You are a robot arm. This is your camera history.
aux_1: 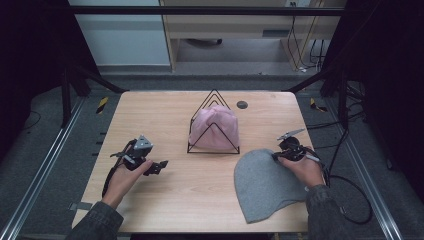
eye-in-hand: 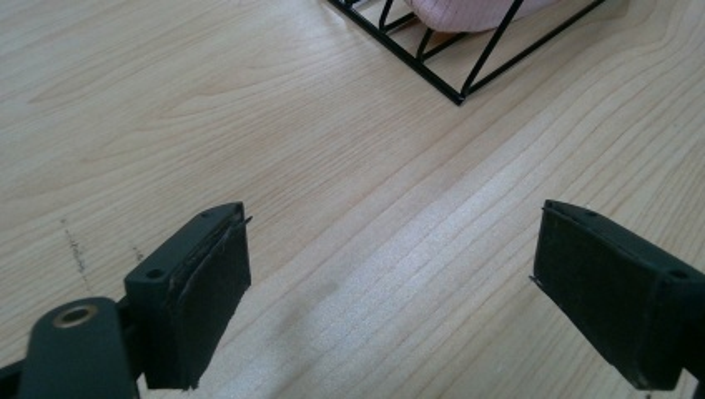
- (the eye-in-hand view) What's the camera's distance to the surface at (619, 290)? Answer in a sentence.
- I'd say 7.2 cm.
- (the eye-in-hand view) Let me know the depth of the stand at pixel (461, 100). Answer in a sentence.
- It's about 18.0 cm away.
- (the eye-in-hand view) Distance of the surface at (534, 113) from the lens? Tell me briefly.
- Roughly 17.9 cm from the viewpoint.
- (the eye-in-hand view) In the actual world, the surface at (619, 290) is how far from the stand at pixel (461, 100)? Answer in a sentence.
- That's roughly 12.8 cm.
